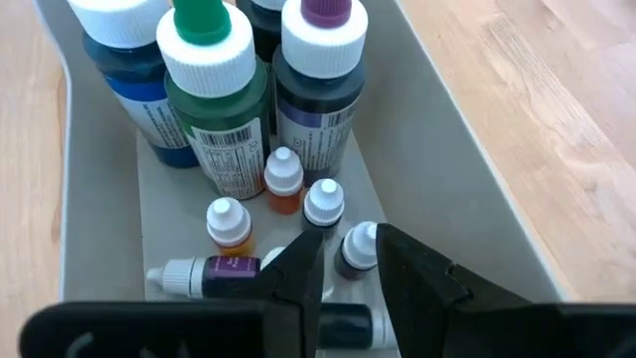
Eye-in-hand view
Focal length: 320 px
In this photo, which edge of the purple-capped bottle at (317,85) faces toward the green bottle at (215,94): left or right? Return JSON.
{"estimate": "left"}
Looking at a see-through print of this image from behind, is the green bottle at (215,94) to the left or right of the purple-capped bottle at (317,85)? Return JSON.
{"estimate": "right"}
